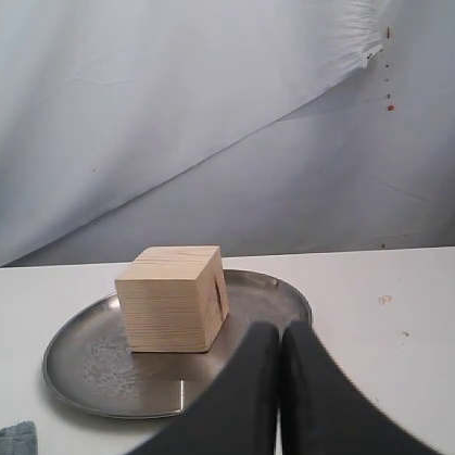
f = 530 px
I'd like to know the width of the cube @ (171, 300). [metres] That'd be about 0.112 m.
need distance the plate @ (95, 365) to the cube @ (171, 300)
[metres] Roughly 0.098 m in a straight line.
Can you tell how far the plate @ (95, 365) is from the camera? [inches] Its depth is about 20.0 in.
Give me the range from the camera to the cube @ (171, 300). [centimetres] I'd say 49.1 cm.
